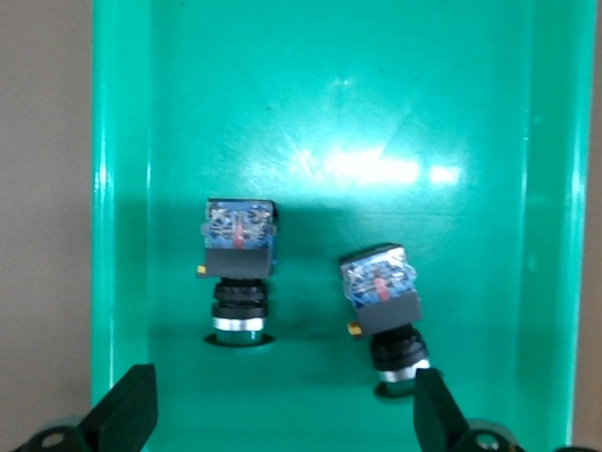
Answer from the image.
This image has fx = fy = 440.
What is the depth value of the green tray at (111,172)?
22.5cm

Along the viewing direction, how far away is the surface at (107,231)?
22.6cm

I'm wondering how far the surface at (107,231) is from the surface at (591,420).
28.8cm

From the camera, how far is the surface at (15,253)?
25.4cm

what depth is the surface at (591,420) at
24.7cm

